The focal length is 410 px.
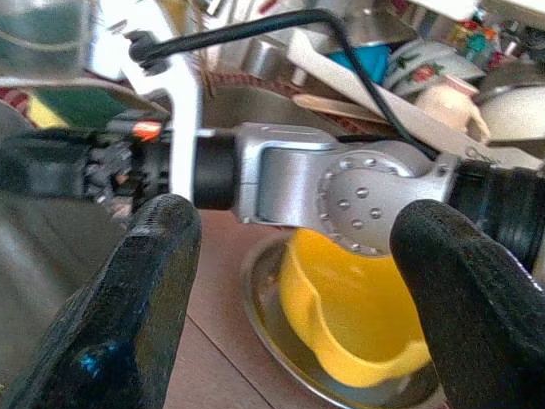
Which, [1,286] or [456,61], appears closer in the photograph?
[1,286]

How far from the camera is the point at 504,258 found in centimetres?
7.2

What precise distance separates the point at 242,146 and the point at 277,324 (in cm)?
10.8

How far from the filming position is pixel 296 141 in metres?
0.213

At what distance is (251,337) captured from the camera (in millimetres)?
245

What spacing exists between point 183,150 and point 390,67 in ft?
2.095

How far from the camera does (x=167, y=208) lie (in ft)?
0.308

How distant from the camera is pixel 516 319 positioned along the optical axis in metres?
0.062

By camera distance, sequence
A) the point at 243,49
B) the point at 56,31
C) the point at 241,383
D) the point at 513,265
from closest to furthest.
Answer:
1. the point at 513,265
2. the point at 241,383
3. the point at 56,31
4. the point at 243,49

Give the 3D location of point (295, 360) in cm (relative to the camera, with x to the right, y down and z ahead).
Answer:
(1.3, 8.7, 22.9)

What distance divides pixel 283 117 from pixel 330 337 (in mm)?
584

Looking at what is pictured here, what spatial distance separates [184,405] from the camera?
0.655 feet

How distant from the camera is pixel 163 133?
21.1 cm

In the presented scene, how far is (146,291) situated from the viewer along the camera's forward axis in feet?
0.210

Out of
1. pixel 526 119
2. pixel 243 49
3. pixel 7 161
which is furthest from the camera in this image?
pixel 243 49

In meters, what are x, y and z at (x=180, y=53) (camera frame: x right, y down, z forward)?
(-0.044, -0.072, 0.189)

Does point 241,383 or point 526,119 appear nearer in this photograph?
point 241,383

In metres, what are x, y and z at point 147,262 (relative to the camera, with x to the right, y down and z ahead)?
(-0.022, 0.010, 0.070)

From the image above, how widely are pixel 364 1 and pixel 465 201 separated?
69.1 centimetres

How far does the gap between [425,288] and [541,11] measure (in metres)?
0.614

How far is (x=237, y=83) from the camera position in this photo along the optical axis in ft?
2.224

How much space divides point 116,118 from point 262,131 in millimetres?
79
